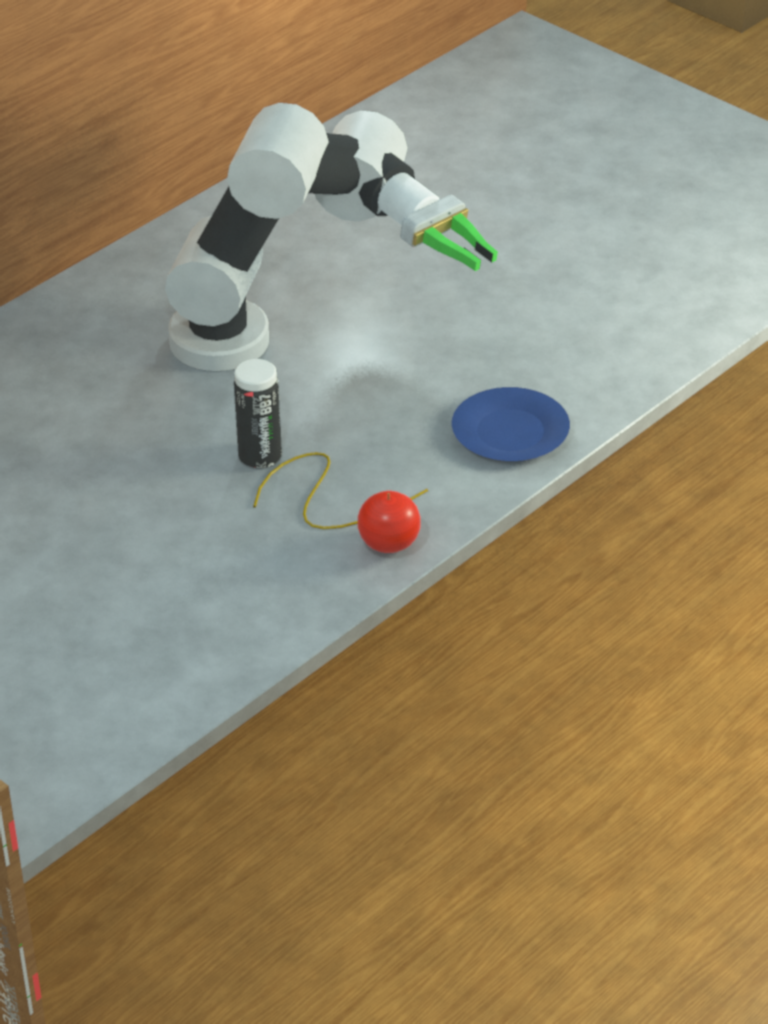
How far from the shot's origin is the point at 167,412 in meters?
3.656

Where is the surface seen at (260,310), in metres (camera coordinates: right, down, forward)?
(-0.179, -0.292, 3.778)

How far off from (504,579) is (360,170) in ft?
2.999

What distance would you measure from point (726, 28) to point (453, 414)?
7.528 ft

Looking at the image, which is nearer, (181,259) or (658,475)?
(181,259)

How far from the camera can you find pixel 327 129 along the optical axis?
4209mm

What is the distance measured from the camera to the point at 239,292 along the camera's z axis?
363.7cm

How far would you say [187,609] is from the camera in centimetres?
334.7

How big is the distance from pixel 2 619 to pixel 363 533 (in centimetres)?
47.8

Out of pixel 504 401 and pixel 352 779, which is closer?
pixel 504 401

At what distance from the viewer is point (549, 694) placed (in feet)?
13.405

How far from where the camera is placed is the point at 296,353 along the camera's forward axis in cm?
375.6

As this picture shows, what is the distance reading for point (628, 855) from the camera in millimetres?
3829

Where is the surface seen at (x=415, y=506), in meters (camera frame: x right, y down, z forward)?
(0.041, -0.007, 3.403)

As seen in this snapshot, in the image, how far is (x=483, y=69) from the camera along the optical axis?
14.250 feet

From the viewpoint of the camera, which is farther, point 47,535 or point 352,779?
point 352,779

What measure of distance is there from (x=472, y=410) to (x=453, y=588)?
0.696 m

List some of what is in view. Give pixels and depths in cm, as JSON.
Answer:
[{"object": "plate", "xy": [510, 423], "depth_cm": 362.1}]
